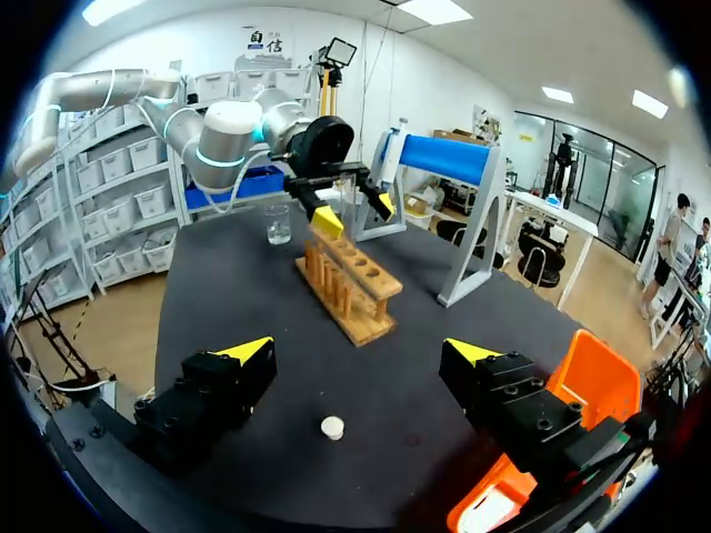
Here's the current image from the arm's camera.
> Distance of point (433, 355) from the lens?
293 mm
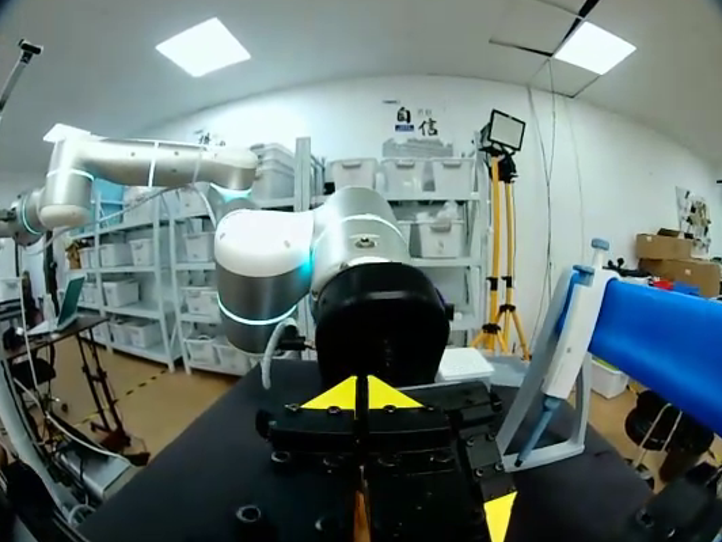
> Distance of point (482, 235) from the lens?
1677 mm
